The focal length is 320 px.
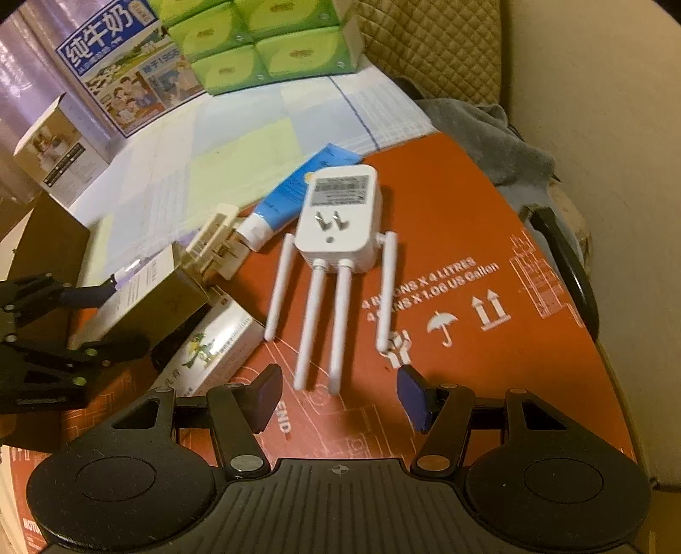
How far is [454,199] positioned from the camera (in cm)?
25.6

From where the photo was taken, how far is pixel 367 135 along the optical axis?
1.023ft

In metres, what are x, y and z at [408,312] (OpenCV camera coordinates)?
(0.048, 0.013, 0.225)

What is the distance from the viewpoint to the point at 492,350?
7.83 inches

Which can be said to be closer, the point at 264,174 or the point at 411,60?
the point at 264,174

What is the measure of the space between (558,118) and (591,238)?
0.980 ft

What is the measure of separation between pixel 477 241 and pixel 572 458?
0.688ft

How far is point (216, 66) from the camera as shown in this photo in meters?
0.38

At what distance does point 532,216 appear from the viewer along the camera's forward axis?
10.38 inches

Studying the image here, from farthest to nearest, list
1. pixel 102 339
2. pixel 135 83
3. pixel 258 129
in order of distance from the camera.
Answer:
pixel 135 83, pixel 258 129, pixel 102 339

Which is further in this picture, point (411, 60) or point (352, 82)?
point (411, 60)

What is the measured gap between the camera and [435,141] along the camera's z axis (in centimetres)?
29.0

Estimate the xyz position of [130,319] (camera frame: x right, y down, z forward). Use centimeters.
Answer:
(-14.7, 1.8, 18.7)

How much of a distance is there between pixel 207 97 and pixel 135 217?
0.27 meters

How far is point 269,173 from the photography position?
0.32m

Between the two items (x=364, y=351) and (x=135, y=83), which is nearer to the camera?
(x=364, y=351)

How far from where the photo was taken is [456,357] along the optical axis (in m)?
0.20

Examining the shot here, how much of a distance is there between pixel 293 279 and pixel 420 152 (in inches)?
6.97

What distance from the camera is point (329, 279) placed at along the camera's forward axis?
25.0 centimetres

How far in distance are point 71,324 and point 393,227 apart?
1.404 ft

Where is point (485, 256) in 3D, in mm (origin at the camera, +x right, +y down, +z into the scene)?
(112, -29, 228)

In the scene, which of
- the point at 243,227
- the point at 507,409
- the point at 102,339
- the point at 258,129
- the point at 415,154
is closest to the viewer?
the point at 507,409
